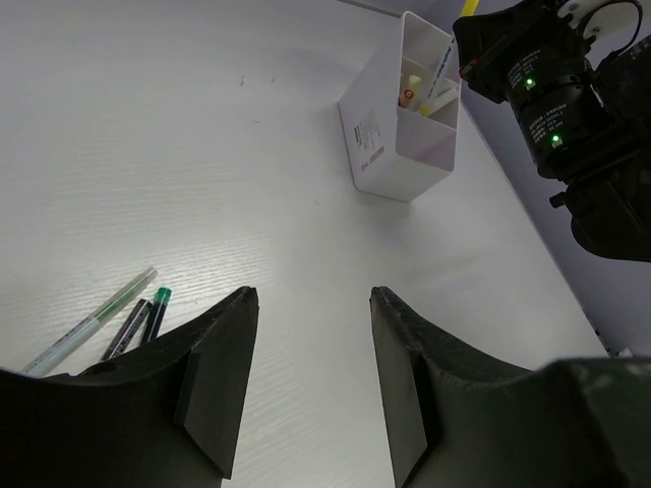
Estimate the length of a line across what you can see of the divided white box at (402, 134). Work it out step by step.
Actual size ~ 18.5 cm
Edges: (389, 36), (411, 199)
Size in pixels = sqrt((411 - 389)**2 + (199 - 36)**2) = 164 px
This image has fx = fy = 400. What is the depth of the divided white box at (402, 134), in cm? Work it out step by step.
Distance from the camera = focal length * actual size / size in pixels = 400 * 18.5 / 164 = 45.1 cm
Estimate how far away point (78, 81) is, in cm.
33.0
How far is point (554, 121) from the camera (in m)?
0.297
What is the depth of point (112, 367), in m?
0.074
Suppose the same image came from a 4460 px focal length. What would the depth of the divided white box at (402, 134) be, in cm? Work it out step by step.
Distance from the camera = focal length * actual size / size in pixels = 4460 * 18.5 / 164 = 503.1 cm
